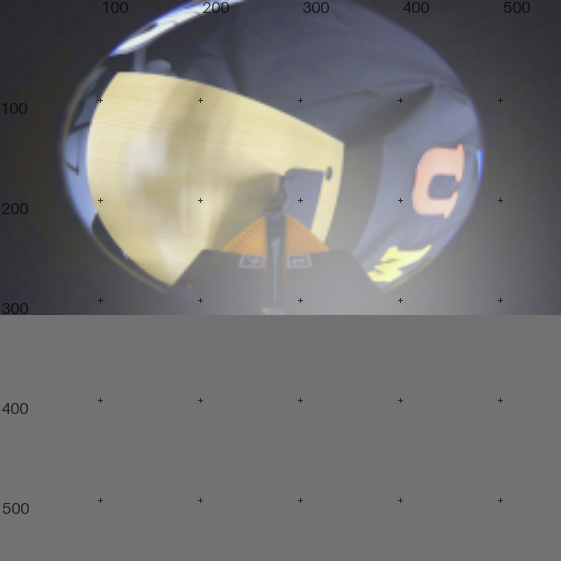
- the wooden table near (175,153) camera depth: 17.0cm
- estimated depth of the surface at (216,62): 53.4cm
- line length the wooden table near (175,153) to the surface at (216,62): 73.0cm
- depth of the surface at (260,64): 49.4cm
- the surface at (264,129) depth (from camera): 28.3cm
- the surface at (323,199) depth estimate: 49.4cm
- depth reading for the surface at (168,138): 15.9cm
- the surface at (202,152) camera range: 20.3cm
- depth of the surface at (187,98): 16.6cm
